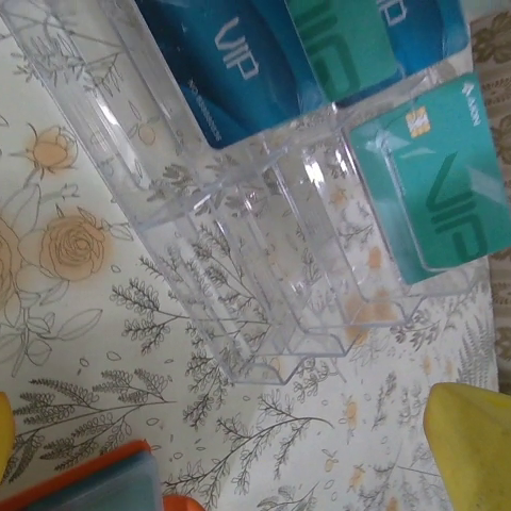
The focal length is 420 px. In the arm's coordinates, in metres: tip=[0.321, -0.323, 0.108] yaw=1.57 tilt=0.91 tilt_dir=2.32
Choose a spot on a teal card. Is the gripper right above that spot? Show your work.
Teal card: pixel (427, 160)
Where the gripper would land: (56, 368)
Offset right in the picture ≈ 0.124 m
Offset up in the picture ≈ 0.085 m
Picture right, in the arm's axes = (cos(yaw), sin(yaw)) = (cos(1.57), sin(1.57)) = (0.001, 1.000)
Picture up, in the arm's axes = (-sin(yaw), cos(yaw)) = (-1.000, 0.001)
Move = offset right × picture right + offset up × picture up = 0.124 × (0.001, 1.000) + 0.085 × (-1.000, 0.001) = (-0.085, 0.124) m
Target = tip + move = (0.321, -0.323) + (-0.085, 0.124) = (0.236, -0.199) m
Distance to move = √((-0.085)² + 0.124²) = 0.150 m
Lined up (within 0.02 m)? 0.150 ≥ 0.02, so no
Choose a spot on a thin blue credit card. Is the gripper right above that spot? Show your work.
Thin blue credit card: pixel (233, 53)
Where the gripper would land: (56, 368)
Offset right in the picture ≈ 0.042 m
Offset up in the picture ≈ 0.119 m
Picture right, in the arm's axes = (cos(yaw), sin(yaw)) = (cos(1.57), sin(1.57)) = (0.001, 1.000)
Picture up, in the arm's axes = (-sin(yaw), cos(yaw)) = (-1.000, 0.001)
Move = offset right × picture right + offset up × picture up = 0.042 × (0.001, 1.000) + 0.119 × (-1.000, 0.001) = (-0.119, 0.042) m
Target = tip + move = (0.321, -0.323) + (-0.119, 0.042) = (0.202, -0.281) m
Distance to move = √((-0.119)² + 0.042²) = 0.126 m
Lined up (within 0.02 m)? 0.126 ≥ 0.02, so no
